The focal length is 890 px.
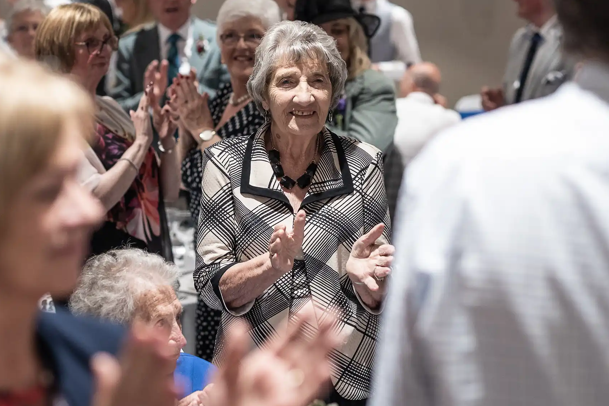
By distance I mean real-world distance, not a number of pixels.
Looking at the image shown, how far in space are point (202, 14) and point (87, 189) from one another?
6010 millimetres

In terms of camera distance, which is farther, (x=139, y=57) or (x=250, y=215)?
(x=139, y=57)

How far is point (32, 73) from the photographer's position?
970 millimetres

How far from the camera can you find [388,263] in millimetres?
2357

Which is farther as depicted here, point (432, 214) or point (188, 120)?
point (188, 120)

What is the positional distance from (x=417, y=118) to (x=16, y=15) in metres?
2.15

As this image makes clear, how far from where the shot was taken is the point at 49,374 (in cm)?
106

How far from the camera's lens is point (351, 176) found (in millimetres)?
2611

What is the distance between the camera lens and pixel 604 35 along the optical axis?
3.65 ft

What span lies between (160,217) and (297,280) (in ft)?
3.15

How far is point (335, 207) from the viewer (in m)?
2.56

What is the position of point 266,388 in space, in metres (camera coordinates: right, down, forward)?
(-0.04, 0.21, 1.00)

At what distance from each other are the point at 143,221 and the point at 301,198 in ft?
2.70

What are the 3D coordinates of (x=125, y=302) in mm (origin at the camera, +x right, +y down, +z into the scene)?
(-482, 267, 2388)

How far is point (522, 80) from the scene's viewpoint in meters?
5.20

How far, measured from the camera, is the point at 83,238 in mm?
998

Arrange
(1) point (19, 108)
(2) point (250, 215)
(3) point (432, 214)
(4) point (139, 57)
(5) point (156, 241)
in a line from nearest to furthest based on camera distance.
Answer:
1. (1) point (19, 108)
2. (3) point (432, 214)
3. (2) point (250, 215)
4. (5) point (156, 241)
5. (4) point (139, 57)

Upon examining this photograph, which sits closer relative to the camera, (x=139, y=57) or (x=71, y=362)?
(x=71, y=362)

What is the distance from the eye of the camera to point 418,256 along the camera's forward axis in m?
1.13

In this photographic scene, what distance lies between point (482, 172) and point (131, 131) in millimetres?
2390

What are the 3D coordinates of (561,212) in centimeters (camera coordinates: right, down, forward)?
(31, 1, 108)

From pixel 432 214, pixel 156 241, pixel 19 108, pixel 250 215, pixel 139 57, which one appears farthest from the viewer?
pixel 139 57

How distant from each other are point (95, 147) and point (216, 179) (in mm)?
707
